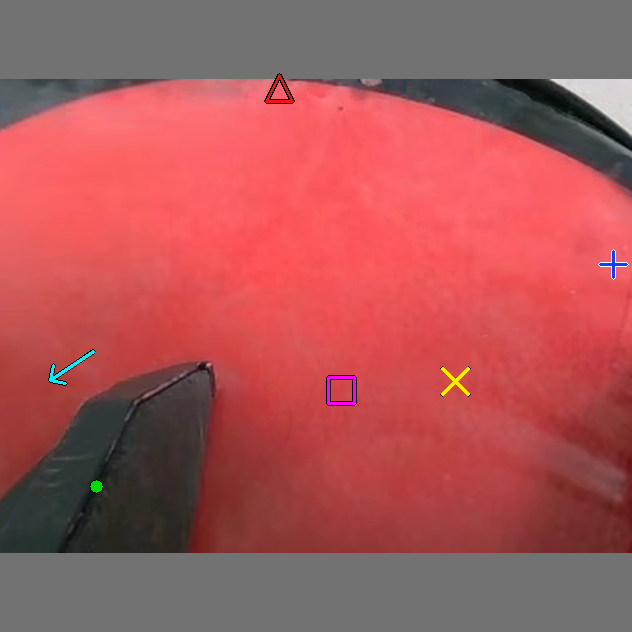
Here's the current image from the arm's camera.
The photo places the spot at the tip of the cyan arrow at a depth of 11.3 centimetres.
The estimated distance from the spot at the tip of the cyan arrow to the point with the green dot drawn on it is 4.9 centimetres.
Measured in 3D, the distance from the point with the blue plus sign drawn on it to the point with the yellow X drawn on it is 3.5 centimetres.
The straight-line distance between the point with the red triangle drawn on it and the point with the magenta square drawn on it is 6.4 centimetres.
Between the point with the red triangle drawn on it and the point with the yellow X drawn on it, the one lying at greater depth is the point with the red triangle drawn on it.
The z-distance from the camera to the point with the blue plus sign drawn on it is 11.6 centimetres.
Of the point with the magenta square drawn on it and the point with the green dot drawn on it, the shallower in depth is the point with the green dot drawn on it.
